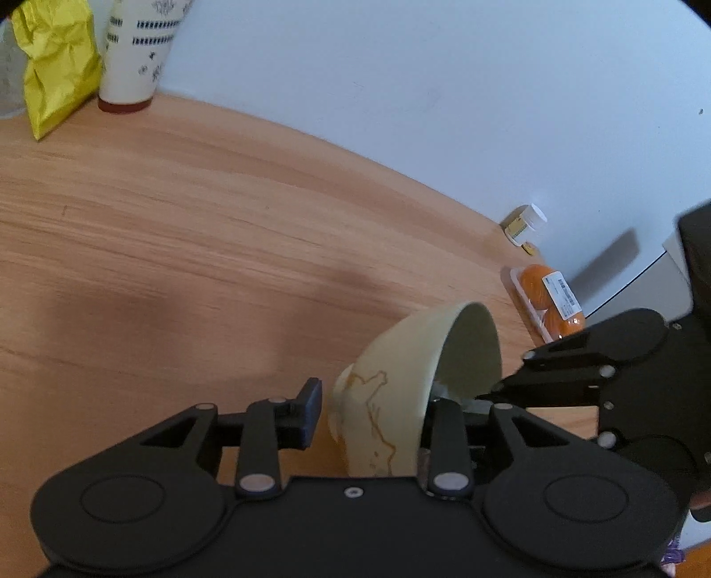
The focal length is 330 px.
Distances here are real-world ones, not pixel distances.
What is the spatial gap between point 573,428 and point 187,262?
0.432 m

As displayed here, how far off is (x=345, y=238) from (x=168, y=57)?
30.0 centimetres

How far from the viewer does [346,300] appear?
0.817 feet

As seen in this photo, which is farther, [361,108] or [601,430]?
[361,108]

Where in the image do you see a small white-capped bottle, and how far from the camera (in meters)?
(527, 225), 0.481 meters

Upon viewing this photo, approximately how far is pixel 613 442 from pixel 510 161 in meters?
0.442

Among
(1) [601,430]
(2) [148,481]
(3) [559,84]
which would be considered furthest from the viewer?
(3) [559,84]

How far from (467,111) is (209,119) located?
311 millimetres

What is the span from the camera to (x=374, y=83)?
1.062 feet

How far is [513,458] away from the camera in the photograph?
6.3cm

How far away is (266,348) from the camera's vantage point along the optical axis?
0.194 m

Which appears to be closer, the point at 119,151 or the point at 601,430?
the point at 601,430

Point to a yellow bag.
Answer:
(58, 67)

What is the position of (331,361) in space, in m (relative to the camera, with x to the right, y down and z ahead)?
(-0.017, 0.039, 0.212)

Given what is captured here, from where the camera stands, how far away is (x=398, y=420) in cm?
10.3

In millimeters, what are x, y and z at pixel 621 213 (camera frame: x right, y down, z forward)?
(551, -183, 510)

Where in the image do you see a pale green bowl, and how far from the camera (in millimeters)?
[400, 356], 117 millimeters

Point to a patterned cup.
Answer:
(138, 54)

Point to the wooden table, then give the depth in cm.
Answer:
[178,249], 19.7 cm

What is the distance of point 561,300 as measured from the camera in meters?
0.353

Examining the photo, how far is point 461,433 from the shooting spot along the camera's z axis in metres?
0.078

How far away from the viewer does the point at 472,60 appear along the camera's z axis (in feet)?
0.981
